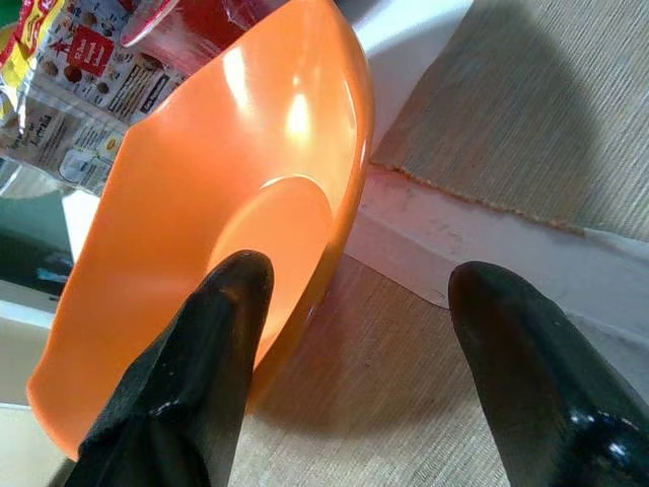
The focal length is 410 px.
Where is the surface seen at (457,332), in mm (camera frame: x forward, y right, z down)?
(104, 33, 23)

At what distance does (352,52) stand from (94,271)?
0.552 feet

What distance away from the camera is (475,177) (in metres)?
0.144

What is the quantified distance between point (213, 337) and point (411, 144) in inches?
5.09

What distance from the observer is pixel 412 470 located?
0.115 m

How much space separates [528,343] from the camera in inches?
2.69

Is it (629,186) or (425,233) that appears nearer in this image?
(629,186)

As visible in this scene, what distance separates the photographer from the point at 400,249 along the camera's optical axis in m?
0.152

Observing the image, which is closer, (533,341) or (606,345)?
(533,341)

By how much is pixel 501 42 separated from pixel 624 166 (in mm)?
78

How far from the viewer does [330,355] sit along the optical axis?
0.152m

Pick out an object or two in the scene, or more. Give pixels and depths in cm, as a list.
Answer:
- bowl [224, 203]: 22.5 cm

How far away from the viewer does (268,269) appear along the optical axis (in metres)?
0.106

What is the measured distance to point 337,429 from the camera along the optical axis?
0.448 ft

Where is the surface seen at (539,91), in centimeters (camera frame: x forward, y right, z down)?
(14.1, 7.4, -5.3)

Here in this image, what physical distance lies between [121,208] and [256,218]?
73 millimetres

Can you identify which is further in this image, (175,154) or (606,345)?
(175,154)

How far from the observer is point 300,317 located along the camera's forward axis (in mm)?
111
